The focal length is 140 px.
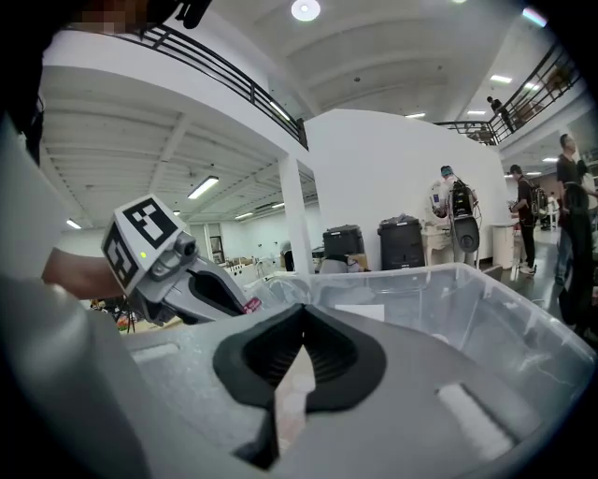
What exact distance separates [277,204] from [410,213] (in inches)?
168.38

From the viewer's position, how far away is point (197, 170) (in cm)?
221.0

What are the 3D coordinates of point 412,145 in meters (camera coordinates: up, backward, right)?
(1.672, -1.950, 2.024)

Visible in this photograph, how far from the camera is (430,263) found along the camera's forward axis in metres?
1.718

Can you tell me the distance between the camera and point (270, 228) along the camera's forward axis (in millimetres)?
5792

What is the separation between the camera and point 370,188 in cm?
238.3

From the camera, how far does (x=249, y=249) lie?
6.233m

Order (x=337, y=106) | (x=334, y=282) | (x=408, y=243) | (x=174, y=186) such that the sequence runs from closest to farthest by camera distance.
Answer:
(x=334, y=282), (x=408, y=243), (x=174, y=186), (x=337, y=106)

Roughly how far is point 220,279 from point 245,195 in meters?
4.681

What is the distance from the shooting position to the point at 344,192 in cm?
260.4

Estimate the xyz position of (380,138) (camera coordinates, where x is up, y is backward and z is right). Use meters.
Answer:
(1.843, -2.173, 1.479)

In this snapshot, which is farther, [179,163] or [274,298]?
[179,163]

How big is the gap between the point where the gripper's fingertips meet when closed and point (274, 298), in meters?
0.417

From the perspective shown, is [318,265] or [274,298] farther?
[318,265]

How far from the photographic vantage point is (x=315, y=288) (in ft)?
1.499

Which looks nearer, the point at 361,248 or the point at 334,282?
the point at 334,282

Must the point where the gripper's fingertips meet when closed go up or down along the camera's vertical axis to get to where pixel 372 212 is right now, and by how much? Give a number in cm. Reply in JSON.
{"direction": "up", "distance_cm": 47.7}

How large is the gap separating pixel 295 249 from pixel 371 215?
1510 mm

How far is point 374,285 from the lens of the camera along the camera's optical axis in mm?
375

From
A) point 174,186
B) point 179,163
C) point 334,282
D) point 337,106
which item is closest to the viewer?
point 334,282

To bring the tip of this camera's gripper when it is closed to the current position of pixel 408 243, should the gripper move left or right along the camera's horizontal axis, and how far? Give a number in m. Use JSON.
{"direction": "right", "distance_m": 1.373}

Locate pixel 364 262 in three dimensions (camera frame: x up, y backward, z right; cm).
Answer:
(-33.3, -168.0, 78.1)

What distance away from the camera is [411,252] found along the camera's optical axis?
156.8cm

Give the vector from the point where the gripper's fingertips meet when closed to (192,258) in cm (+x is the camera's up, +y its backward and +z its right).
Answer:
(2.4, -4.7, -13.4)

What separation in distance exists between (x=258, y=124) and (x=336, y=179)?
1726 mm

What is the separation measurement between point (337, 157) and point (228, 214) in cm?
463.0

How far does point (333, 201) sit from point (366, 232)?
0.883m
